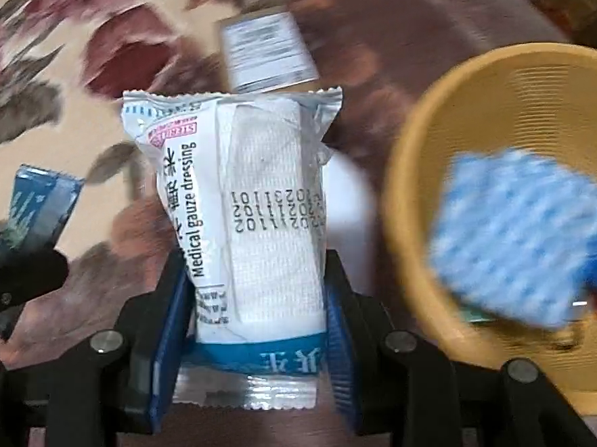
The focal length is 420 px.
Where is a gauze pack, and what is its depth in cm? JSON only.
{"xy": [248, 207], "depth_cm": 9.9}
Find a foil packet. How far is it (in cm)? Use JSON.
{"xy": [41, 214], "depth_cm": 15.8}
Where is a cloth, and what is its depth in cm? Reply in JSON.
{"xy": [518, 241], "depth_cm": 18.9}
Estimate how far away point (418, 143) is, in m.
0.260
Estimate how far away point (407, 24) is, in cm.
45.9
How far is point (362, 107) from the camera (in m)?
0.428
